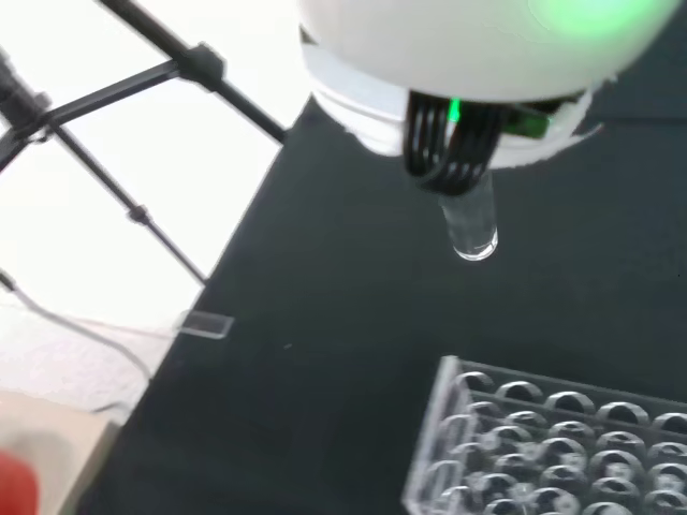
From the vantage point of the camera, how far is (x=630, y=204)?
0.466 m

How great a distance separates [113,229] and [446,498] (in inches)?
40.33

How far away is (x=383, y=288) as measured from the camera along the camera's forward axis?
1.577 ft

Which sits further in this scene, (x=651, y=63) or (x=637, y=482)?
(x=651, y=63)

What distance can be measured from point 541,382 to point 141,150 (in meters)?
0.909

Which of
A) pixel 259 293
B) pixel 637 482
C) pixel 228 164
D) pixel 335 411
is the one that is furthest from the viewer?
pixel 228 164

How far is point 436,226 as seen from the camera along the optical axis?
0.504 m

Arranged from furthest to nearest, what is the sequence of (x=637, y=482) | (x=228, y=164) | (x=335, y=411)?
(x=228, y=164), (x=335, y=411), (x=637, y=482)

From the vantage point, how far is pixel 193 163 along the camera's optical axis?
1.075m

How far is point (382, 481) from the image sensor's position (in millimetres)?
390

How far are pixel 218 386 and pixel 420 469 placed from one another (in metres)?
0.194

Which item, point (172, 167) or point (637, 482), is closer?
point (637, 482)

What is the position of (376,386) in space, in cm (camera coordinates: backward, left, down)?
(-43.1, -1.9, 8.4)

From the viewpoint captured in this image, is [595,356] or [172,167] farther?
[172,167]

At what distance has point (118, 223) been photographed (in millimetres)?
1233

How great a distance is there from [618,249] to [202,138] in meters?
0.771

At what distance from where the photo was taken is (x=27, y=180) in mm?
1377

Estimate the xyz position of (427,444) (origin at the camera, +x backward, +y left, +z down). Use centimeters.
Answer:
(-32.8, -4.0, 9.3)

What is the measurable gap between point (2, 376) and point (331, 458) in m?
0.922

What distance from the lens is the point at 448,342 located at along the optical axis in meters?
0.436

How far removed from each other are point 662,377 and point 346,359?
195mm

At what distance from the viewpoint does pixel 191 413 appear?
1.508 feet

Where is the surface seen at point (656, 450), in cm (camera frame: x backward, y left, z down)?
(-35.5, -16.6, 10.3)
